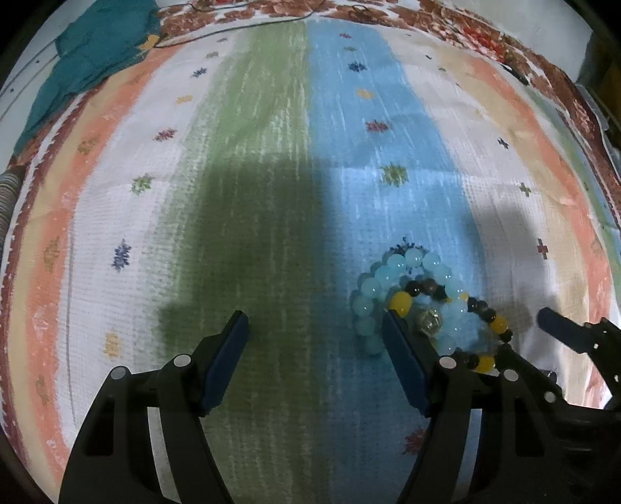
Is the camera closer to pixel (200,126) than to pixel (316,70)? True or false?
True.
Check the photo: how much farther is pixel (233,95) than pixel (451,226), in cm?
3.9 cm.
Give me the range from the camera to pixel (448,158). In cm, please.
16.3 cm.
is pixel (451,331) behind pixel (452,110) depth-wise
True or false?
False.
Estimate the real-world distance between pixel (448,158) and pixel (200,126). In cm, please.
21.0 cm.
